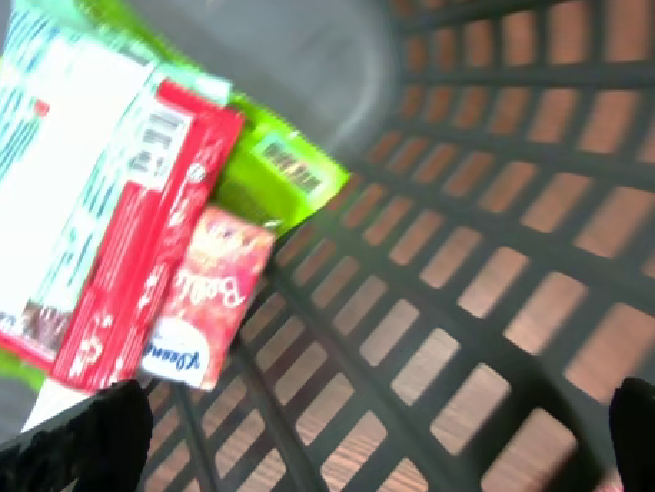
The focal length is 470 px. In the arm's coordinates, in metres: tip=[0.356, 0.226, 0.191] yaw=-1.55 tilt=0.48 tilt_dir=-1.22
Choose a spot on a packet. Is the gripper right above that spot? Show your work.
Packet: pixel (228, 255)
Where the gripper would land: (258, 243)
Gap right in the image ≈ -0.013 m
Gap up in the image ≈ -0.004 m
Image right, in the arm's axes = (cos(yaw), sin(yaw)) = (cos(-1.55), sin(-1.55)) = (0.021, -1.000)
Image up, in the arm's axes = (-sin(yaw), cos(yaw)) = (1.000, 0.021)
Move = gap right × image right + gap up × image up = -0.013 × (0.021, -1.000) + (-0.004) × (1.000, 0.021) = (-0.004, 0.013) m
New position = tip + move = (0.356, 0.226) + (-0.004, 0.013) = (0.352, 0.239) m
Distance to move = √((-0.004)² + 0.013²) = 0.014 m
Lined up (within 0.02 m)? 0.014 < 0.02, so yes
